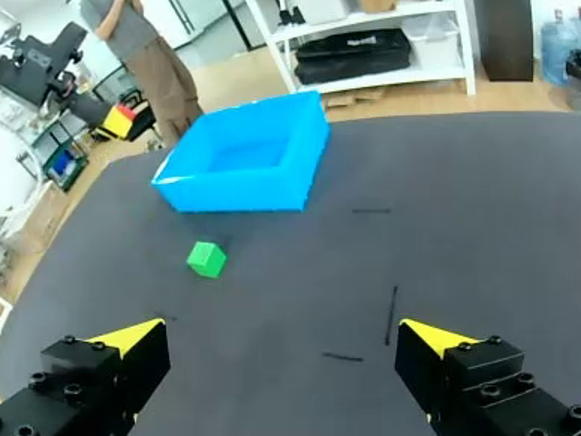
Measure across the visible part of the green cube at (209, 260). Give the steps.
Real size ≈ 4.4 cm
Edges: (191, 251), (223, 268)
Apparent size = sqrt((223 - 191)^2 + (268 - 251)^2) = 36 px
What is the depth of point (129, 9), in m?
1.108
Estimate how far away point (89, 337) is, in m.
0.376
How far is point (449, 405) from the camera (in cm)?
6.6
